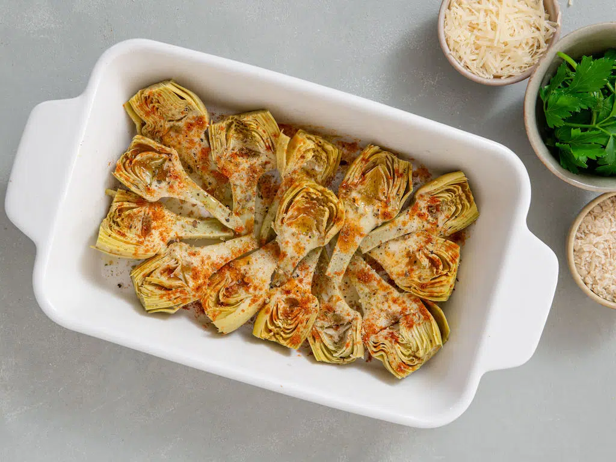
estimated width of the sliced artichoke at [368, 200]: 42 mm
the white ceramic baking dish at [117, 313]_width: 189 mm
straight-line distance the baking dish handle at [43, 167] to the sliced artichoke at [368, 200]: 208 mm
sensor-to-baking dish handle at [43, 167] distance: 472 mm
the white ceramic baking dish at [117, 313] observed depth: 507 mm
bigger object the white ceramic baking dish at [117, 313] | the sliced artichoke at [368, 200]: The white ceramic baking dish
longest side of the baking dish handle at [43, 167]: 85 mm
